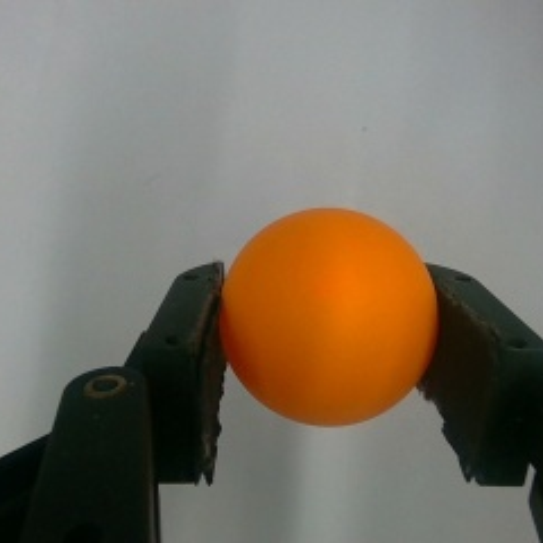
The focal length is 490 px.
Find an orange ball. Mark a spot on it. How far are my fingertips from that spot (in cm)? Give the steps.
Where the fingertips would meet: at (320, 304), depth: about 11.4 cm
Orange ball: at (329, 299), depth: about 7.2 cm
Forward = object depth - fingertip depth = 7.2 - 11.4 = -4.2 cm
Right of the fingertips: about -0.2 cm
Down from the fingertips: about -0.3 cm
Straight-line distance = sqrt(forward^2 + right^2 + down^2) = sqrt((-4.2)^2 + (-0.2)^2 + (-0.3)^2) = 4.2 cm
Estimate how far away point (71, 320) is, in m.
0.204
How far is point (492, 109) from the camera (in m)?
0.188
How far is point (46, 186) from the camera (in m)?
0.215
